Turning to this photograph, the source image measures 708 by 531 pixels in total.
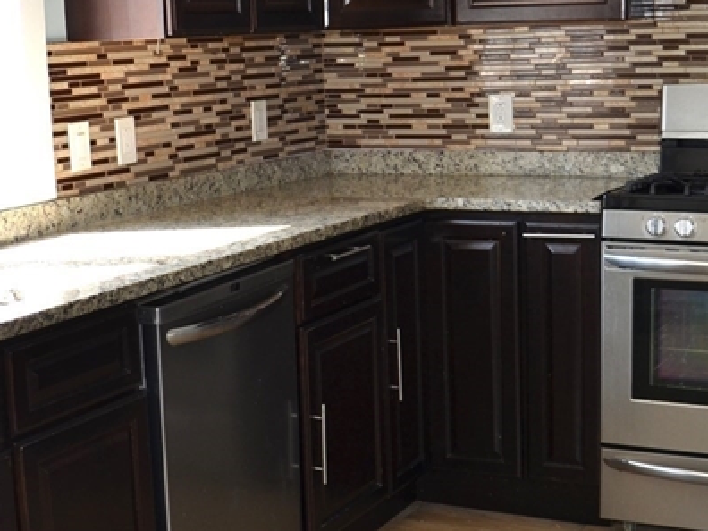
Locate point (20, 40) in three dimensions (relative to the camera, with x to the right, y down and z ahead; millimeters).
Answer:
(-798, -539, 3494)

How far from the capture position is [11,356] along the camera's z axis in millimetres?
2645

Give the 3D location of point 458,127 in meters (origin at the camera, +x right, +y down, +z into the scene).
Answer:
(0.33, -0.44, 4.68)

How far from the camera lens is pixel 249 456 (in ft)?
11.1

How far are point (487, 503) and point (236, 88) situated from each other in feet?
4.72

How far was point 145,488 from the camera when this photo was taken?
303cm

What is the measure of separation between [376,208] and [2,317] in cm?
148

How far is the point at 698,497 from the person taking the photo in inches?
153

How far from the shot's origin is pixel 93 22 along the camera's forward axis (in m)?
3.63

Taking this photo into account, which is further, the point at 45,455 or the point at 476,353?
the point at 476,353

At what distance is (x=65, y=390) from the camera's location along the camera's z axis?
110 inches

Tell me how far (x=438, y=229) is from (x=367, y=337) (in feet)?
1.33

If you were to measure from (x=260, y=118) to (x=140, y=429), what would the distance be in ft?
5.61

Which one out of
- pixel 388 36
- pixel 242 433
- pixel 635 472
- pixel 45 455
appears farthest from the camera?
pixel 388 36

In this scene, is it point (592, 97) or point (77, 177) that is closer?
point (77, 177)

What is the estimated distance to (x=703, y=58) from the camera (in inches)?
170

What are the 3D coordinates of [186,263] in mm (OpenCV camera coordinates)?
(-356, -4, 3108)

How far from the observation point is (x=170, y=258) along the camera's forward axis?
3.17 metres

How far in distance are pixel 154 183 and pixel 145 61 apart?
1.09ft

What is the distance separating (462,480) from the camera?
4.29 m

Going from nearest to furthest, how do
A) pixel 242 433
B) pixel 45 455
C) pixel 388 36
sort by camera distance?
pixel 45 455 < pixel 242 433 < pixel 388 36

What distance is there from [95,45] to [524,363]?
146 cm

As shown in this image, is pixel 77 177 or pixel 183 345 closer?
pixel 183 345
